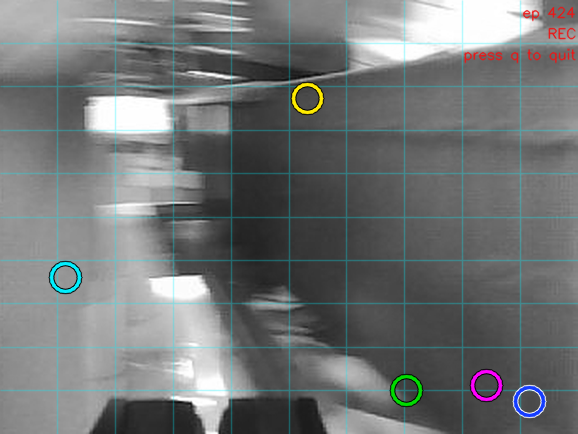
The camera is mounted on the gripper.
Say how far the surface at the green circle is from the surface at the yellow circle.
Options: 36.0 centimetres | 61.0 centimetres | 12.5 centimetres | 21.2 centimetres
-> 21.2 centimetres
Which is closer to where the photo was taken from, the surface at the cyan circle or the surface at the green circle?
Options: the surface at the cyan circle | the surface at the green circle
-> the surface at the cyan circle
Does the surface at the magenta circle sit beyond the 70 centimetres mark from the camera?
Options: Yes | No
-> No
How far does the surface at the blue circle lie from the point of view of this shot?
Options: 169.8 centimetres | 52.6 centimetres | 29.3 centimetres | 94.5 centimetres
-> 29.3 centimetres
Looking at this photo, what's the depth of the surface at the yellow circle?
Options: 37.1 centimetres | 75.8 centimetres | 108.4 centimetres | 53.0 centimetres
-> 53.0 centimetres
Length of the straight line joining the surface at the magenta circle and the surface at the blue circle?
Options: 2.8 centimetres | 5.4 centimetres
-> 2.8 centimetres
